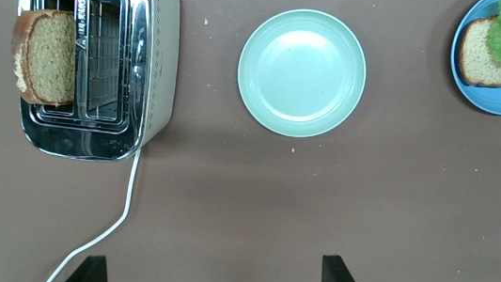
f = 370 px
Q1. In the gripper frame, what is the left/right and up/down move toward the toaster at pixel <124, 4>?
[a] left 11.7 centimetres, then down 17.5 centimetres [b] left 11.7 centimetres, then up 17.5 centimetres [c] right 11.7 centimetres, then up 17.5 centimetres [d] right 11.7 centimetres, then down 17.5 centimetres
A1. b

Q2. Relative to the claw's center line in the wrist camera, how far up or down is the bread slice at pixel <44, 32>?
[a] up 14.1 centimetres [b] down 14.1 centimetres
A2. a

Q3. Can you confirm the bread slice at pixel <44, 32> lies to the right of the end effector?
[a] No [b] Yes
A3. a

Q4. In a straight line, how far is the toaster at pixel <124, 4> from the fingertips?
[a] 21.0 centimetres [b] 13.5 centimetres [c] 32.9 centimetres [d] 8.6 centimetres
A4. c

